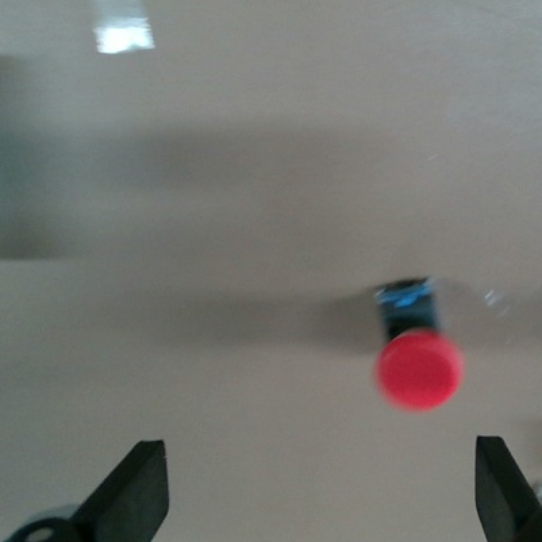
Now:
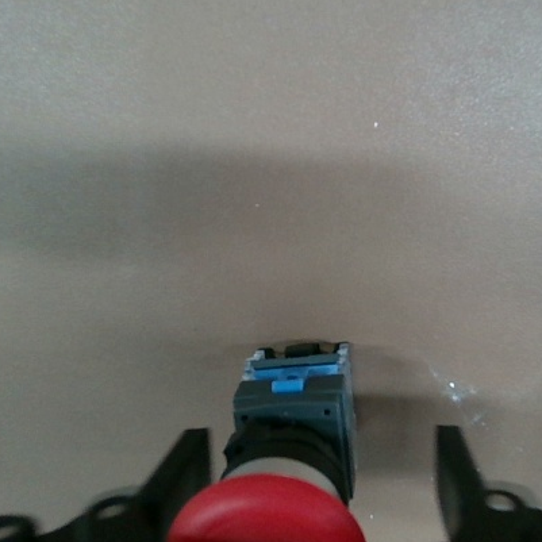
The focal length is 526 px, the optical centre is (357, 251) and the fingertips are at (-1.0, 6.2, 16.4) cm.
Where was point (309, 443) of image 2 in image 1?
[424, 324]
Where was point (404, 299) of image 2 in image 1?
[458, 249]
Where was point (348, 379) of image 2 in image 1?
[433, 296]
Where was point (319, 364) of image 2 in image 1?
[418, 288]
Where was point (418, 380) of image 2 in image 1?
[470, 294]
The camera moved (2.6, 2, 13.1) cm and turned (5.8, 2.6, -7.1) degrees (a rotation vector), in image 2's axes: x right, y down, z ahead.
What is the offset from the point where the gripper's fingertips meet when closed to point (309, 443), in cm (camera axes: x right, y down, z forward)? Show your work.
In image 1: (424, 324)
Lens distortion: small
Corrected for the turn = (424, 324) rotated by (-5.8, -2.6, 7.1) degrees = (388, 385)
Disparity in x = 388 - 309 = 79 px
Pixels from centre = 388 - 357 = 31 px
Depth = (focal length × move right - pixels from centre × move ahead) / disparity = (526 × 2.6 - 31 × 13.1) / 79 = (1367.6 - 406.1) / 79 = 961.5 / 79 = 12.2 cm
Right of the camera = (x - centre x) × depth / focal length = (309 - 357) × 12.2 / 526 = -1.1 cm
Down from the camera = (y - centre y) × depth / focal length = (443 - 251) × 12.2 / 526 = 4.5 cm
Offset = (right, down, depth) - fingertips = (-1.1, 4.5, 12.2) - (-1.0, 6.2, 16.4) = (-0.1, -1.7, -4.2) cm
Is that point where the fingertips would close? no
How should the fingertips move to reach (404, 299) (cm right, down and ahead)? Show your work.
In image 1: (458, 249)
Lens distortion: small
Corrected for the turn = (458, 249) rotated by (-5.8, -2.6, 7.1) degrees = (430, 313)
Disparity in x = 430 - 404 = 26 px
Pixels from centre = 430 - 357 = 73 px
Depth = (focal length × move right - pixels from centre × move ahead) / disparity = (526 × 2.6 - 73 × 13.1) / 26 = (1367.6 - 956.3) / 26 = 411.3 / 26 = 15.8 cm
Right of the camera = (x - centre x) × depth / focal length = (404 - 357) × 15.8 / 526 = 1.4 cm
Down from the camera = (y - centre y) × depth / focal length = (299 - 251) × 15.8 / 526 = 1.4 cm
Offset = (right, down, depth) - fingertips = (1.4, 1.4, 15.8) - (-1.0, 6.2, 16.4) = (2.4, -4.8, -0.6) cm
Is that point where the fingertips would close? no
